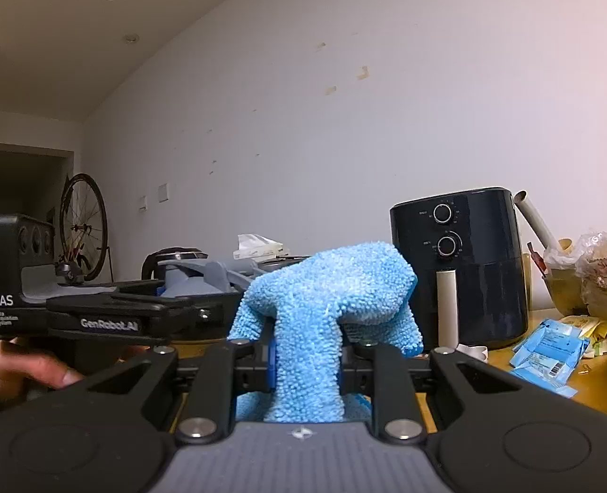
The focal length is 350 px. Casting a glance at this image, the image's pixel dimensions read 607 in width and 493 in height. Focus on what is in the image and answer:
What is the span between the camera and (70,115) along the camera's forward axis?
7.743 ft

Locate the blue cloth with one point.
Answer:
(326, 319)

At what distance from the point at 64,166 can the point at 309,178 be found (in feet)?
7.998

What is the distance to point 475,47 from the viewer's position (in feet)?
3.035

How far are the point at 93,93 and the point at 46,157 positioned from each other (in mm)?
744

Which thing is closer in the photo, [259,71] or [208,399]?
[208,399]

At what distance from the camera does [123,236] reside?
6.717 ft

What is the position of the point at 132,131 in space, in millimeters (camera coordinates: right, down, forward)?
(-1120, -750, 2023)

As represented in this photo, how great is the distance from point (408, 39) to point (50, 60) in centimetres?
222.1

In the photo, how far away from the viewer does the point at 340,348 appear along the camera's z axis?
10.2 cm

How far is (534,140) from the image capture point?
0.850 meters

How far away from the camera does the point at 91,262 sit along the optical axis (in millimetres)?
2029

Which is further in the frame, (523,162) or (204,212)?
(204,212)

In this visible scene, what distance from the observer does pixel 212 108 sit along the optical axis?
1.591 m

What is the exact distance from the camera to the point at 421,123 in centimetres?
105.1

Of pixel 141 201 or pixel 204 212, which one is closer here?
pixel 204 212

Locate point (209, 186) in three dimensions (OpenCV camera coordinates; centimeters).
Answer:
(-44.1, -28.0, 159.0)

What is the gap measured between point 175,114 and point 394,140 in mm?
1264
